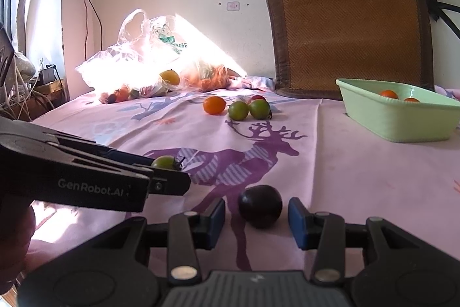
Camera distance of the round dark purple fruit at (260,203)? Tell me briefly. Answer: Estimated at 0.14 meters.
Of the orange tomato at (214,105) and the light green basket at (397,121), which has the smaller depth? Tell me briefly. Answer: The light green basket is nearer the lens.
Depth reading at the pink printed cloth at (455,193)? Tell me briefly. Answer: Approximately 0.16 meters.
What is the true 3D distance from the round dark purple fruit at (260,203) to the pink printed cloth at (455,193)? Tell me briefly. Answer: ~0.18 meters
